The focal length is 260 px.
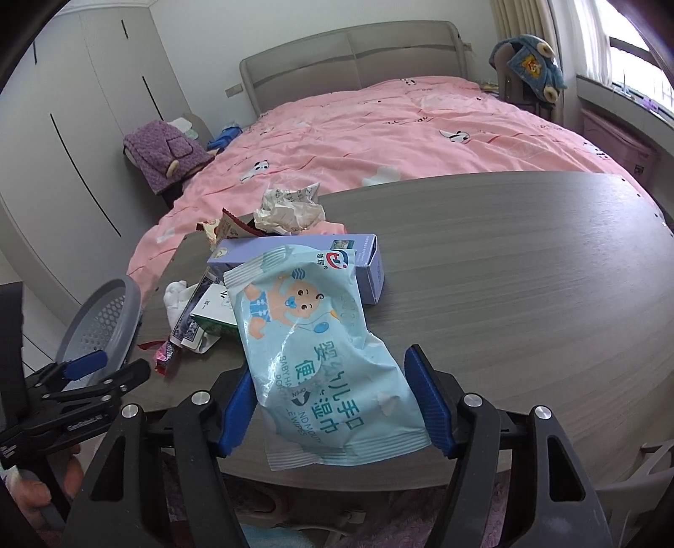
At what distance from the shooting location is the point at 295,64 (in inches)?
59.52

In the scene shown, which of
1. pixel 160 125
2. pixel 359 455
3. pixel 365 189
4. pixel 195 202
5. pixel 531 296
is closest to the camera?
pixel 359 455

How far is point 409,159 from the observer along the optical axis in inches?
17.99

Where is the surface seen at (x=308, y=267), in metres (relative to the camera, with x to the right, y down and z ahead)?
(-0.012, -0.007, 0.113)

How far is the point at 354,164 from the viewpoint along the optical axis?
1.646 ft

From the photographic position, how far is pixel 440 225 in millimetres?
231

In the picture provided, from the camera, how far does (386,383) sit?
89mm

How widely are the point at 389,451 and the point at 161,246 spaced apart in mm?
668

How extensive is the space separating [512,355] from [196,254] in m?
0.37

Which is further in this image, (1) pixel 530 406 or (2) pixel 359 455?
(1) pixel 530 406

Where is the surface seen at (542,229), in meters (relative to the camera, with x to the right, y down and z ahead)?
(0.202, -0.053, 0.192)

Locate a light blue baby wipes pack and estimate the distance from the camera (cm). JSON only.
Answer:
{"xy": [320, 350], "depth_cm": 9.5}

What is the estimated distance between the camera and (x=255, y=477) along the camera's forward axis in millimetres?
125

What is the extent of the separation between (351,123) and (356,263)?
83.8cm

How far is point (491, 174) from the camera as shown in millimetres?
269

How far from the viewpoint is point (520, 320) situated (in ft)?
0.48

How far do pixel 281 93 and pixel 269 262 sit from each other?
224.4cm

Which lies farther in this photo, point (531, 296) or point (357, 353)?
point (531, 296)
